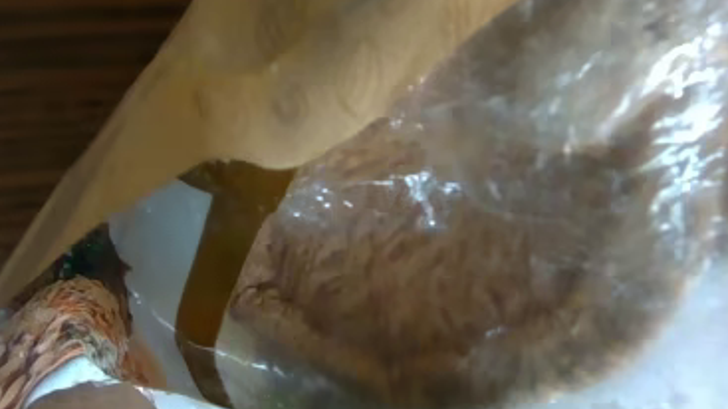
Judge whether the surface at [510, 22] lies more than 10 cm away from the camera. No
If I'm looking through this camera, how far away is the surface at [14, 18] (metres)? 0.066 m
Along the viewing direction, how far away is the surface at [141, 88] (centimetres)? 7.1 cm
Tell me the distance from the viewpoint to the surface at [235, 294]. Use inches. 3.2 in
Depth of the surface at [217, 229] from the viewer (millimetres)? 81 mm
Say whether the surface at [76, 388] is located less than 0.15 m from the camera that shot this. Yes
